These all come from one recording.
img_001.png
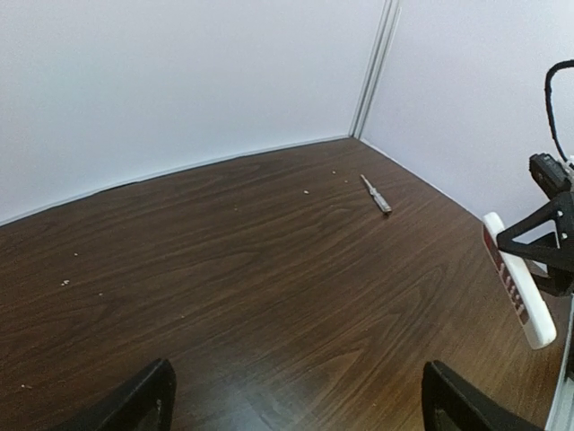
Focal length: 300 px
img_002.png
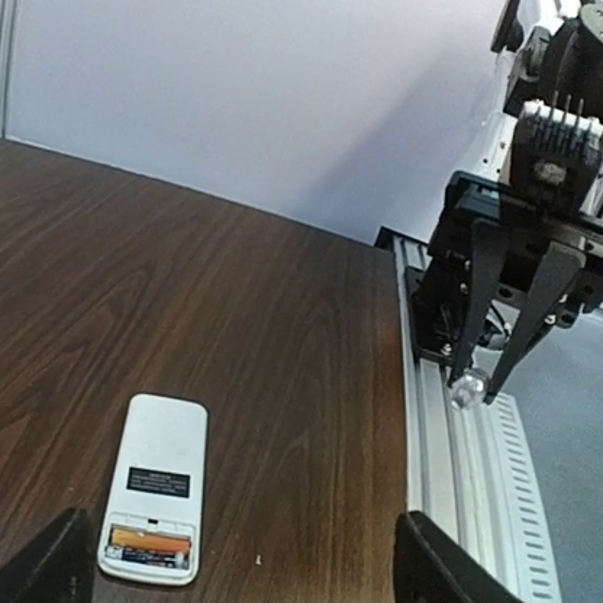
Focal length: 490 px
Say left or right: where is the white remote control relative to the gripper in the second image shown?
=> left
